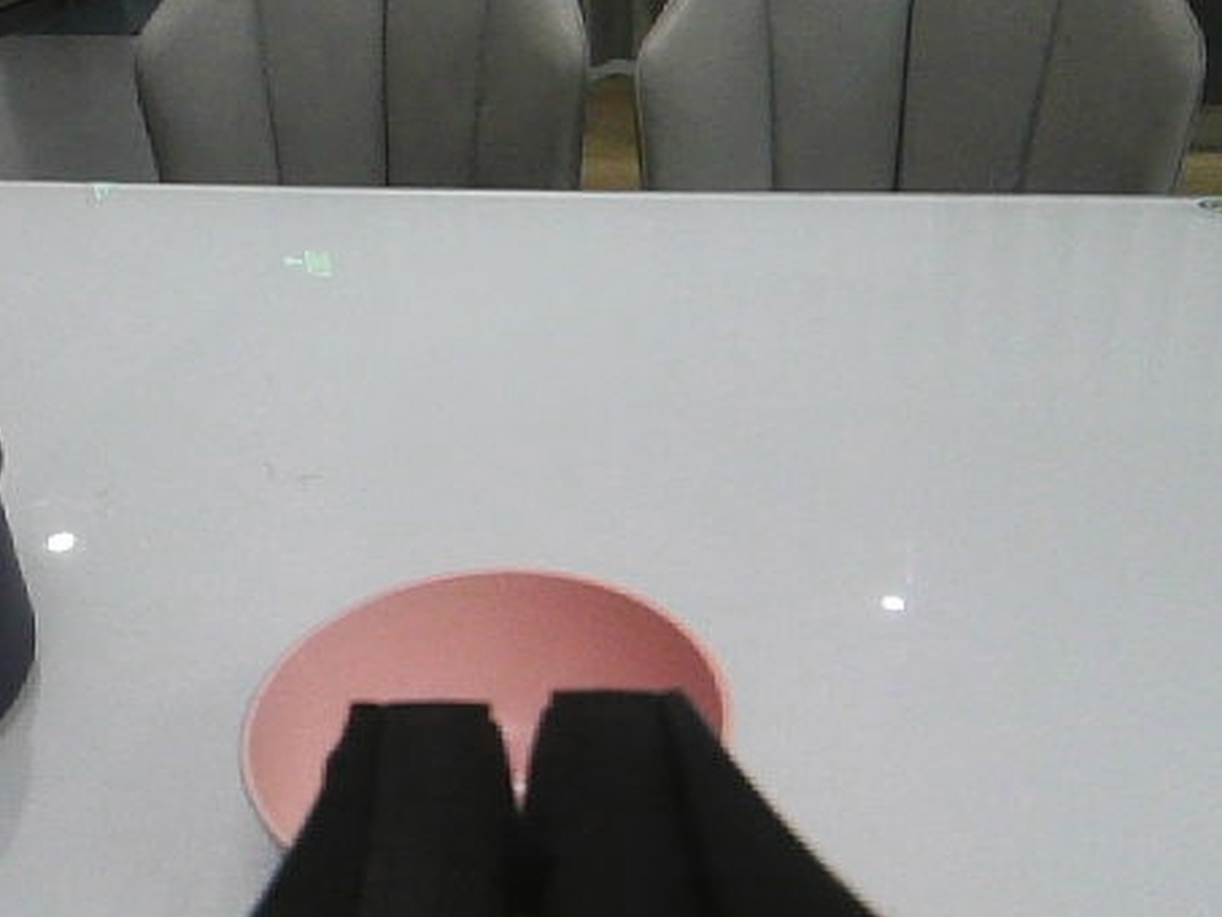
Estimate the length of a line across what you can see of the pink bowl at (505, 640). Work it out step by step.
Physical size: about 13.6 cm
Opposite edges: (244, 735), (695, 637)
Apparent size = sqrt((695 - 244)^2 + (735 - 637)^2) = 462 px
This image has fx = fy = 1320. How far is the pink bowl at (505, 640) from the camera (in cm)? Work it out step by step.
Distance from the camera = focal length * physical size / apparent size = 1320 * 13.6 / 462 = 38.9 cm
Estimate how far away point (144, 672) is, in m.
0.493
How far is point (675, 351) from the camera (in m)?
0.694
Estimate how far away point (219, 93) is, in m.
1.364
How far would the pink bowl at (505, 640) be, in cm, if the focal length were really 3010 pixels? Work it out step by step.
Distance from the camera = focal length * physical size / apparent size = 3010 * 13.6 / 462 = 88.6 cm
